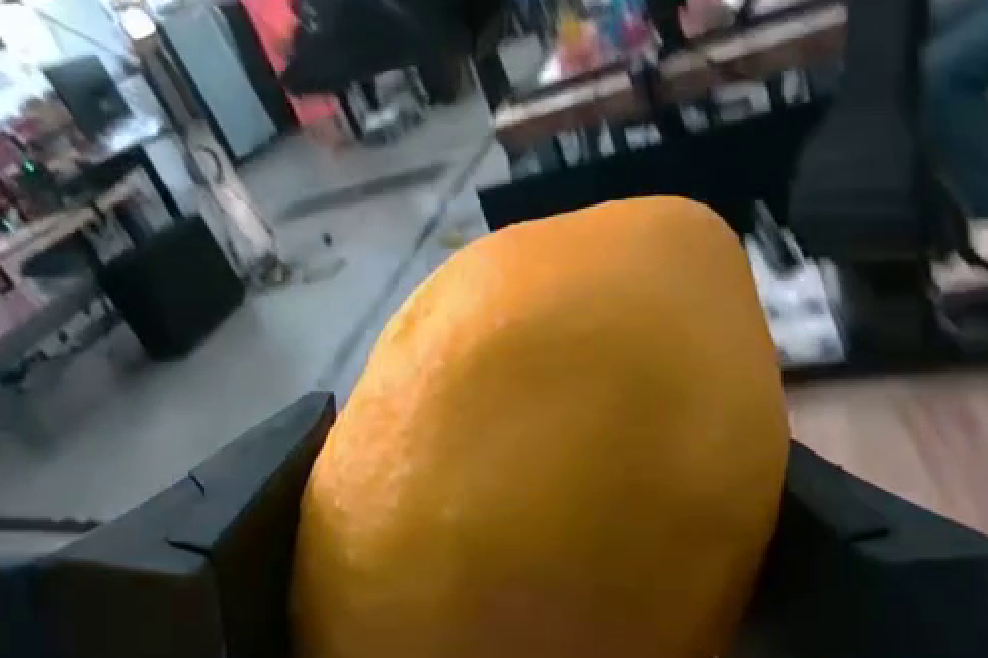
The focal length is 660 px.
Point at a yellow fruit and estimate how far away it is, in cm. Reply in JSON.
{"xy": [545, 488], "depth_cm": 6.1}
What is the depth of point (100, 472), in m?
2.653
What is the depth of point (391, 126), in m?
5.533
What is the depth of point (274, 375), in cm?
277.0
